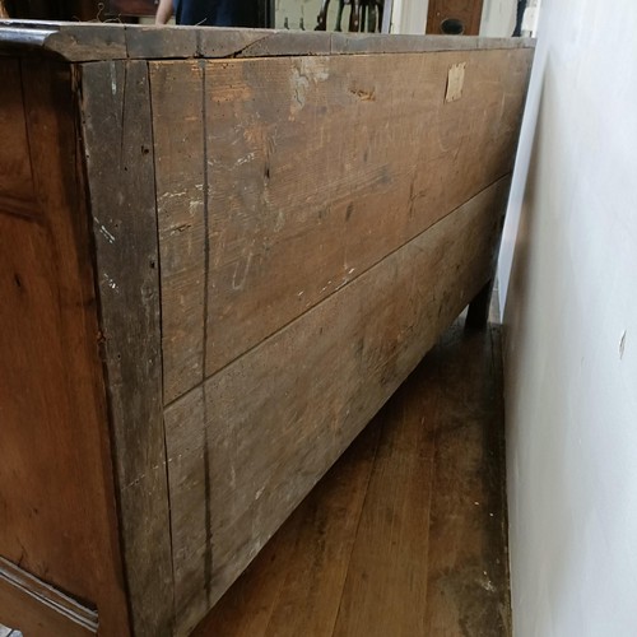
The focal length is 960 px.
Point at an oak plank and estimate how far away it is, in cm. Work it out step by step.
Location: (331, 350)
Endpoints: (213, 599), (507, 178)
Apparent size = sqrt((507 - 213)**2 + (599 - 178)**2) = 513 px
Actual size ~ 84.0 cm
Depth = focal length * actual size / apparent size = 960 * 84.0 / 513 = 157.2 cm
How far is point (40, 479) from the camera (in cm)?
124.3
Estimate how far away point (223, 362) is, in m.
1.283
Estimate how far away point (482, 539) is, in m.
1.766
